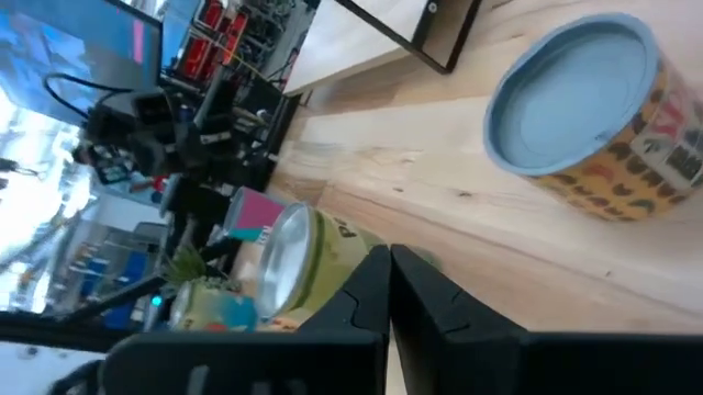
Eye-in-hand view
Horizontal centring requires the yellow can located at [582, 110] to move toward the left.
To get the yellow-green can located at [291, 263] to the position of the yellow can located at [582, 110], move it in camera terms 5 inches right, 3 inches up and 2 inches back.
